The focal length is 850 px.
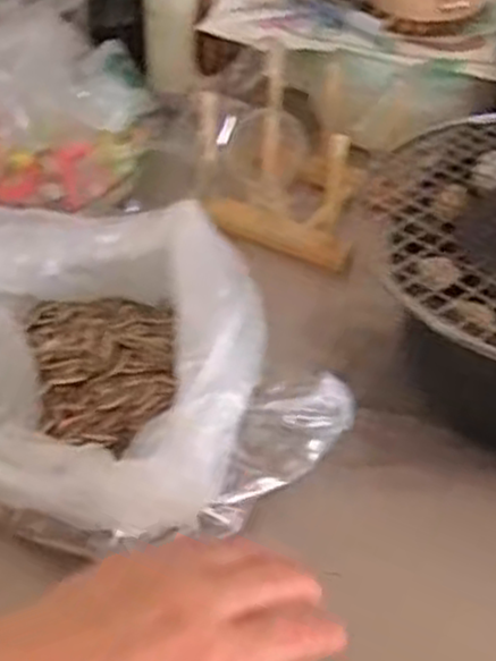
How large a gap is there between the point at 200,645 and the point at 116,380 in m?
0.22

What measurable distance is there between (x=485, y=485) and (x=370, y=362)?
112 millimetres

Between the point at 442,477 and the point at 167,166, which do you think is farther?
the point at 167,166

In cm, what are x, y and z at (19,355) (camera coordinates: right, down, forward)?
(-12.5, 1.5, 46.6)

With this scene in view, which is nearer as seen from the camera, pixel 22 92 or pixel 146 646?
pixel 146 646

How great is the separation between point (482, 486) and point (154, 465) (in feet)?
0.66

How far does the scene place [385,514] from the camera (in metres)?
0.49

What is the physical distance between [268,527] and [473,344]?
15.3 cm

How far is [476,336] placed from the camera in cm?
45.2

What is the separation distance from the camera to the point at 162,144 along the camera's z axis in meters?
0.68

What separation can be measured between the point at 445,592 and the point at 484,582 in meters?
0.02

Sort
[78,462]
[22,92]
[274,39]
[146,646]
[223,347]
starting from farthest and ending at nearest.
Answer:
[274,39] → [22,92] → [223,347] → [78,462] → [146,646]

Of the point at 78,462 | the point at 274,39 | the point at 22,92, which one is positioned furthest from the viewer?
the point at 274,39

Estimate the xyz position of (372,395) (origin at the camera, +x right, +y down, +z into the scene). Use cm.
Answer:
(8.1, 4.3, 55.3)

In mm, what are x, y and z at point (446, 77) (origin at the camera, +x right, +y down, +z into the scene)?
(154, -193, 693)

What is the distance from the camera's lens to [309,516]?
19.15 inches

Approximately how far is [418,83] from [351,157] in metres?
0.11

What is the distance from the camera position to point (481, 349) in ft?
1.47

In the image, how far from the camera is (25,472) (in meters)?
0.41

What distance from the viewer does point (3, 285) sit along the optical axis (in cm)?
50.3

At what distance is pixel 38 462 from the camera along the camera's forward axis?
1.338 feet

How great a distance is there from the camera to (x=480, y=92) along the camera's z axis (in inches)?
27.26

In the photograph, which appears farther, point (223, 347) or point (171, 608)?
point (223, 347)
